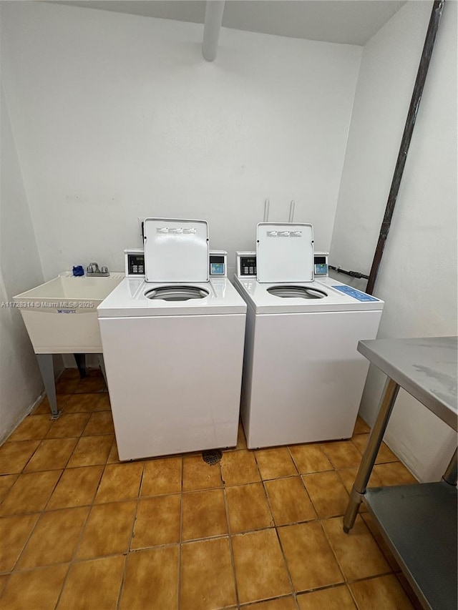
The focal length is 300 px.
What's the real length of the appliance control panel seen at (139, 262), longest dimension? 2.1 feet
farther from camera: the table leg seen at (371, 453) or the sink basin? The sink basin
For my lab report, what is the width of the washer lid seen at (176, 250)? 1.5 feet
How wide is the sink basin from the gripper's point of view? 2.1 feet
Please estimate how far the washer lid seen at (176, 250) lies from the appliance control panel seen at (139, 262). 0.8 feet
